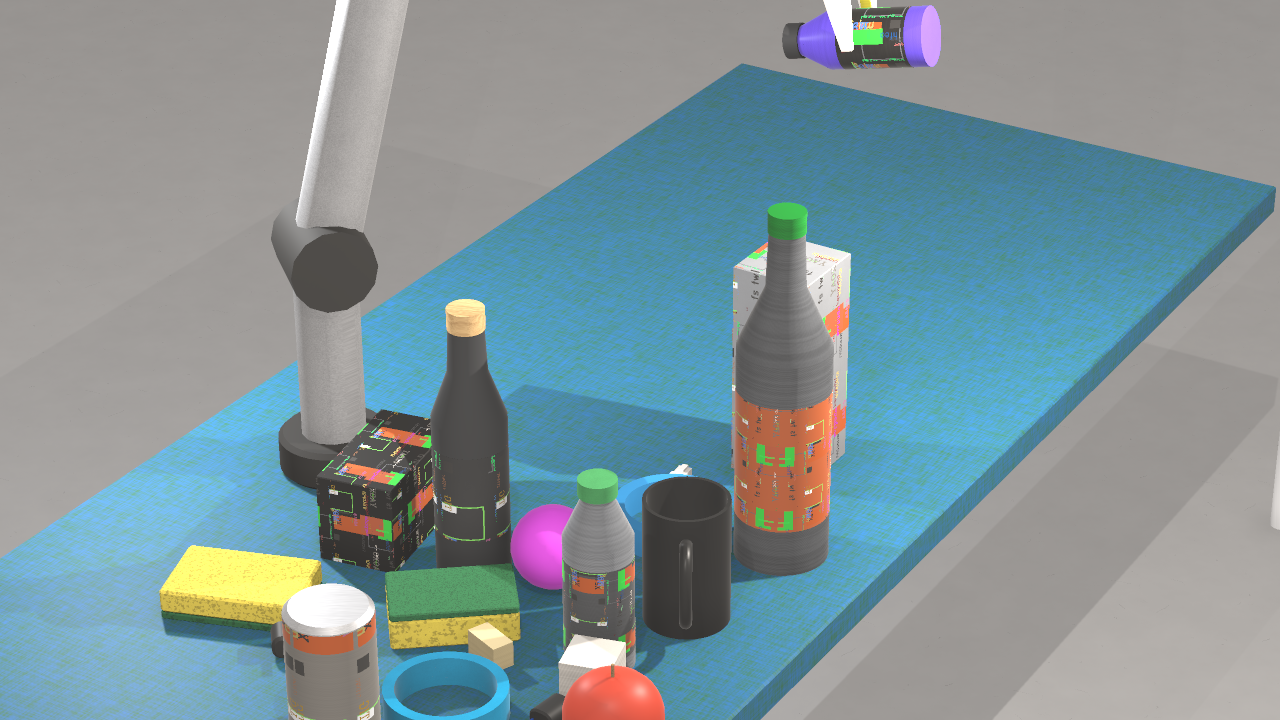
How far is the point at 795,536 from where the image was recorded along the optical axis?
2465mm

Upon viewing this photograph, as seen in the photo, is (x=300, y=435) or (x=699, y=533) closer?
(x=699, y=533)

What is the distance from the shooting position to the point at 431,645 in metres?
2.391

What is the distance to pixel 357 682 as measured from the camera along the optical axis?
222.0 cm

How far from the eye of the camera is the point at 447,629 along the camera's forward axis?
2386 mm

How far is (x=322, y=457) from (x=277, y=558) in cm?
14.7

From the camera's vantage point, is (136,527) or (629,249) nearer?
(136,527)

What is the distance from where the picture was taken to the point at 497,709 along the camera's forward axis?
2282 millimetres

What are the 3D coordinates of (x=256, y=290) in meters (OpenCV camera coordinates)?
(-0.549, -0.099, 4.493)

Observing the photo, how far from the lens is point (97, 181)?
189.81 inches

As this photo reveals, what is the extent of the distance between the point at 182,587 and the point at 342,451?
175 millimetres

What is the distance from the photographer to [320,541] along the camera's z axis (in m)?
2.499

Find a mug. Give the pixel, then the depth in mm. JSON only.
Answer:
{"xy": [686, 557], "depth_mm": 2339}

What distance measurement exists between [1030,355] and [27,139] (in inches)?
100.39

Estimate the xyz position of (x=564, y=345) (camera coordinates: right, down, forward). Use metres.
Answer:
(-0.068, -0.013, 2.825)

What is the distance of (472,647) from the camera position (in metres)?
2.378

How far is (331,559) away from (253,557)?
71mm

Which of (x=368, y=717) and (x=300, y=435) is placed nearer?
(x=368, y=717)
